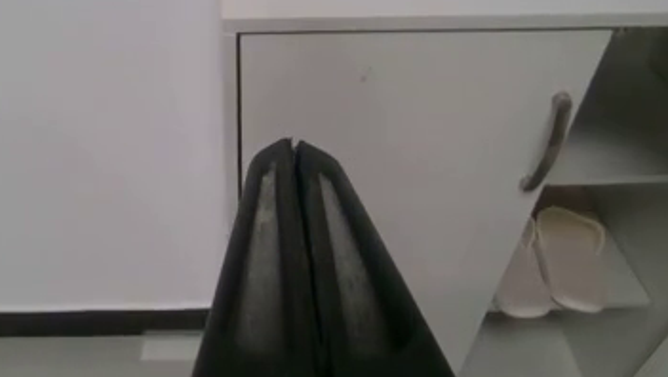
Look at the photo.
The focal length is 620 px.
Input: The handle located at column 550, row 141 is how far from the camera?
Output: 513 millimetres
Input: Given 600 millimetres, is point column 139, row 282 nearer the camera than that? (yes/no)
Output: no
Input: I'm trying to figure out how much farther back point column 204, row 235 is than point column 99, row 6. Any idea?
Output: 293 millimetres
